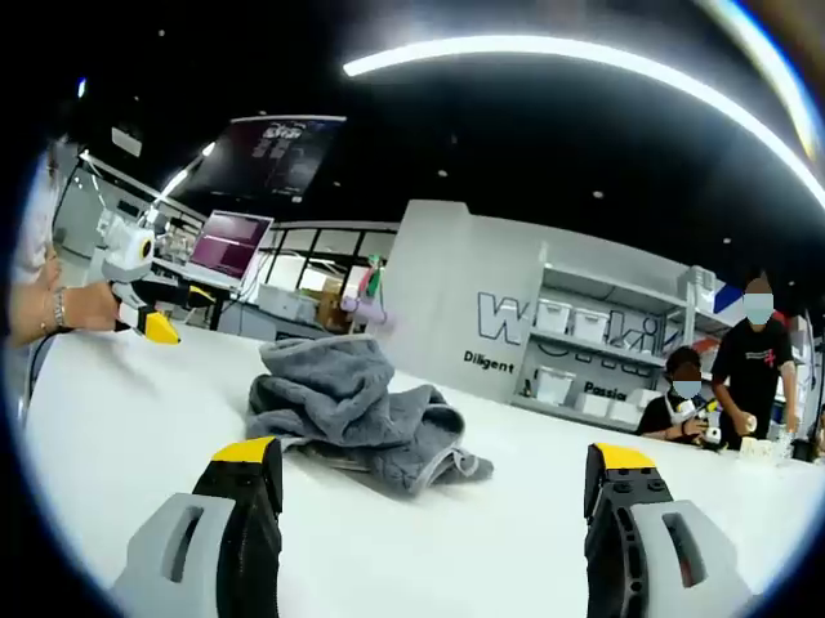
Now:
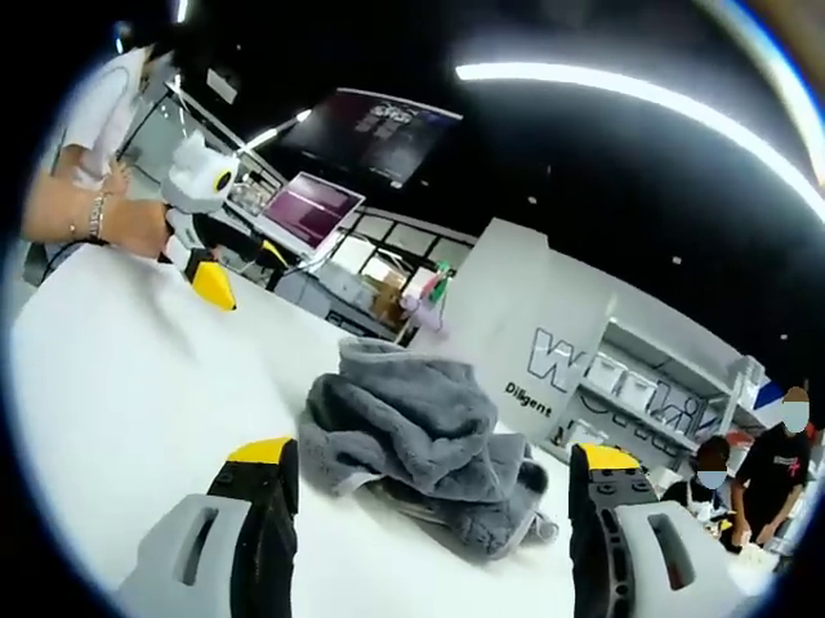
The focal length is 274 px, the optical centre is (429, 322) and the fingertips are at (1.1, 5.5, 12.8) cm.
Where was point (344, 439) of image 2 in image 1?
[270, 416]
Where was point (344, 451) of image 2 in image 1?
[273, 424]
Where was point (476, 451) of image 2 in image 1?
[368, 402]
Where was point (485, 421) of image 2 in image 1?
[371, 378]
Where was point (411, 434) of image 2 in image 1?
[316, 400]
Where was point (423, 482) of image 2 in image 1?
[332, 434]
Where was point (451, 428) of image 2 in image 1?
[350, 389]
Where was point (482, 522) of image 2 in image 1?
[394, 461]
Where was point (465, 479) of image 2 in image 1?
[365, 426]
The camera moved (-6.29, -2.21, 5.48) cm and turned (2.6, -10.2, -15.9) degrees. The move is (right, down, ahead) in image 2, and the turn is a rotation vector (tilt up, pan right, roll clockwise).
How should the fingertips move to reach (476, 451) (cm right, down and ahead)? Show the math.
Same point in image 1: (368, 402)
Lens distortion: too large to triangulate
Estimated depth: about 17.1 cm
Right of the camera: about 3.2 cm
Down from the camera: about 8.8 cm
Offset = (right, down, depth) - fingertips = (3.2, 8.8, 17.1) - (1.1, 5.5, 12.8) = (2.1, 3.3, 4.3) cm
Between the fingers? no
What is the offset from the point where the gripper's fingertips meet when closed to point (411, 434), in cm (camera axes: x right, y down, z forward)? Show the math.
Same point in image 1: (316, 400)
Lens distortion: too large to triangulate
Estimated depth: about 17.5 cm
Right of the camera: about -1.2 cm
Down from the camera: about 7.6 cm
Offset = (right, down, depth) - fingertips = (-1.2, 7.6, 17.5) - (1.1, 5.5, 12.8) = (-2.3, 2.1, 4.7) cm
Between the fingers? no
